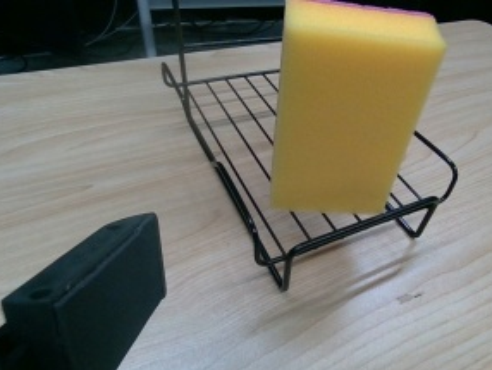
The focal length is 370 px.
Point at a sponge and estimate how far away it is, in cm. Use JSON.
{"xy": [362, 50], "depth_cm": 15.5}
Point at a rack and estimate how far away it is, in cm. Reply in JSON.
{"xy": [229, 102], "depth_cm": 35.7}
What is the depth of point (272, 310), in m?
0.219
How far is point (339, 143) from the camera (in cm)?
18.9
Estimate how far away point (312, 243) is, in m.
0.198
